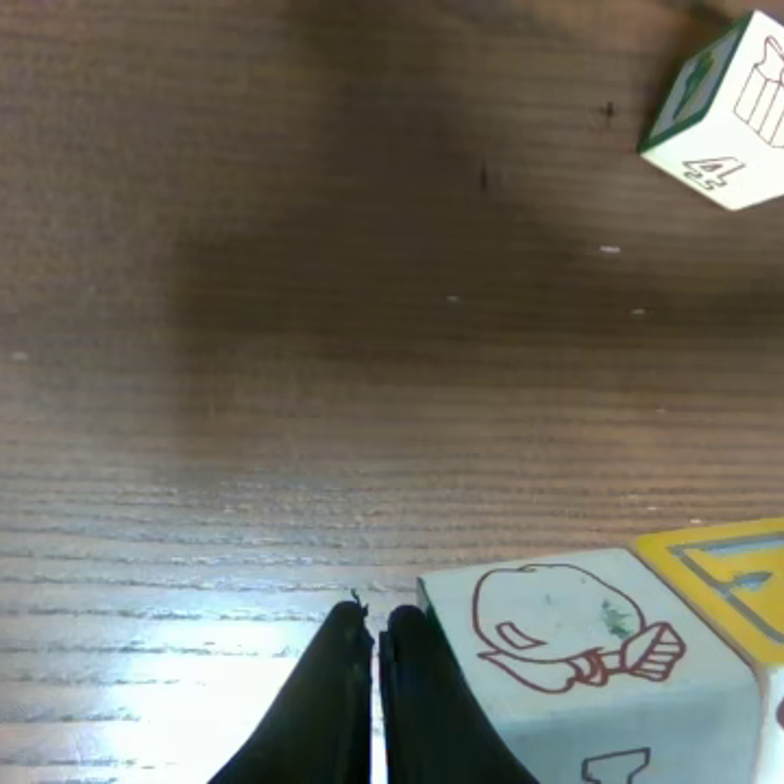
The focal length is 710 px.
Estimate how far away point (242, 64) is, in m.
0.164
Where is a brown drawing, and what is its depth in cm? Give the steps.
Location: (567, 632)
Endpoints: (473, 629), (671, 629)
Size in pixels = 671 - 473 = 198 px
Physical size ≈ 2.5 cm
Distance = focal length · physical size / size in pixels = 710 · 2.5 / 198 = 9.0 cm
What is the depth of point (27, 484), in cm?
15.8
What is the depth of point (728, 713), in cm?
8.0
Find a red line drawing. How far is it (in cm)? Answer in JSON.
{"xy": [780, 107], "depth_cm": 15.7}
